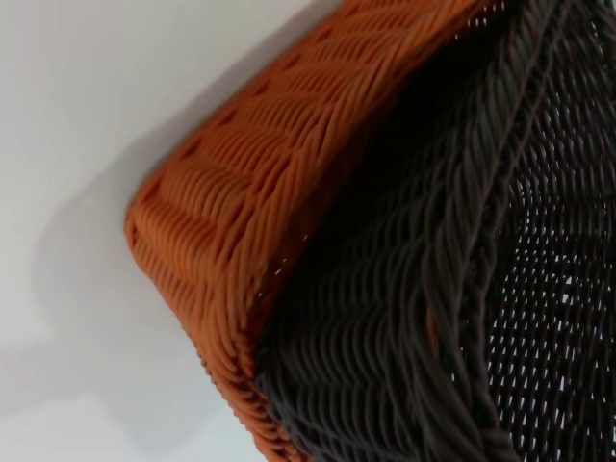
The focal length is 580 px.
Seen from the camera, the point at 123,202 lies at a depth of 25.1 centimetres.
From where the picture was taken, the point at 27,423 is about 26.3 centimetres away.
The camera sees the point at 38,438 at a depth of 27.3 centimetres.
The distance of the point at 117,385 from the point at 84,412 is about 2.0 centimetres.
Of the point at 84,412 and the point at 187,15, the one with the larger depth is the point at 84,412.
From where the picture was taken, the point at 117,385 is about 30.2 centimetres away.
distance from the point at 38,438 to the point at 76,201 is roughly 12.1 centimetres
